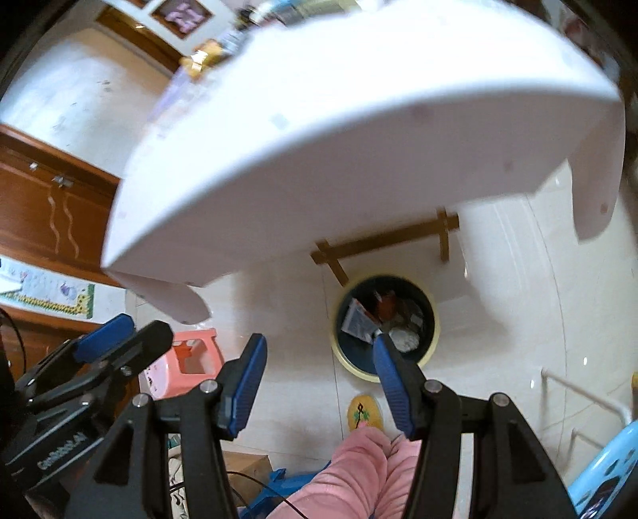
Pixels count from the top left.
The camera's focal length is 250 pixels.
the point at (485, 246) depth value ... 0.618 meters
more distant of the point at (262, 321) / the point at (300, 162) ... the point at (262, 321)
the point at (252, 387) depth from viewpoint ... 0.092 meters
